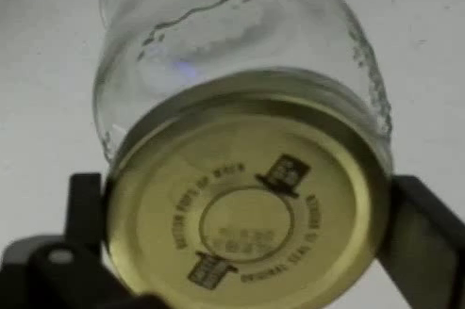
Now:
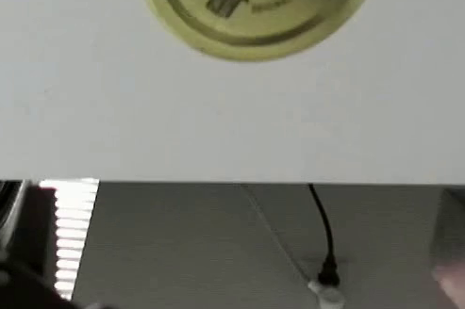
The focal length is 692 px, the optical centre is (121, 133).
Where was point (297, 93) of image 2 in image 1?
hidden
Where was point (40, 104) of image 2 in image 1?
out of view
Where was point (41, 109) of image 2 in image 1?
out of view
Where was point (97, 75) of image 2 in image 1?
hidden
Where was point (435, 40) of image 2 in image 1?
hidden
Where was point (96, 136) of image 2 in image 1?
out of view
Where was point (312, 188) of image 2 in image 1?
out of view
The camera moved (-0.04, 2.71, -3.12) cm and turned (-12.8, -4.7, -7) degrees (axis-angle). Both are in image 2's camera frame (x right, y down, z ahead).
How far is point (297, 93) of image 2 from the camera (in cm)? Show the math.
In image 1: hidden, so can't triangulate
Depth ≈ 41.8 cm
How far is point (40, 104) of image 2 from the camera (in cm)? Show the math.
In image 1: out of view, so can't triangulate
Depth ≈ 44.7 cm
